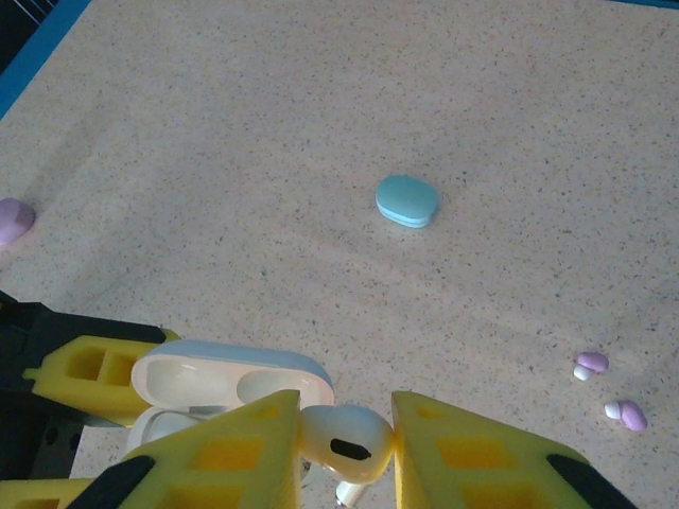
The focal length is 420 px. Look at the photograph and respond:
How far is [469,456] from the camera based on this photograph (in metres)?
0.07

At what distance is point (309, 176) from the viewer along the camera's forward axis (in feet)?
1.44

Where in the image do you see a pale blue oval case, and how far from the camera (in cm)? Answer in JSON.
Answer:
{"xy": [406, 200], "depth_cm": 38.3}

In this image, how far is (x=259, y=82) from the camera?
0.50 m

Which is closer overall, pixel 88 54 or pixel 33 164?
pixel 33 164

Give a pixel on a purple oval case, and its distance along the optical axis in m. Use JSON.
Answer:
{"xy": [13, 221], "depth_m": 0.463}

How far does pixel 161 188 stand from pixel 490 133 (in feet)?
1.19

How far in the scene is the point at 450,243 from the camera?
388mm

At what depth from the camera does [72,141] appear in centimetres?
52.0

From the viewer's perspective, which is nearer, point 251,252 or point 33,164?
point 251,252

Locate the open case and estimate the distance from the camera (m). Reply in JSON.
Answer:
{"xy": [223, 380], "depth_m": 0.120}

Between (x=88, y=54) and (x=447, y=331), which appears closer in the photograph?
(x=447, y=331)

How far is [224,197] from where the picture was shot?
45.0cm

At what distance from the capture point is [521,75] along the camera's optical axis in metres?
0.44

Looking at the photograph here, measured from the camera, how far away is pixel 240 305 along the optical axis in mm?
403

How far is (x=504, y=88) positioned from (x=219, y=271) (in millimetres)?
354

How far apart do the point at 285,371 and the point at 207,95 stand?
0.48 metres

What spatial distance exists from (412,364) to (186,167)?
330mm

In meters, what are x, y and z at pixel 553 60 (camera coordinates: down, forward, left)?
(-0.210, 0.437, -0.225)

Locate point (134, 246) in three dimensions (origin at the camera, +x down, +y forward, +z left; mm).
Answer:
(-13, 449, 225)
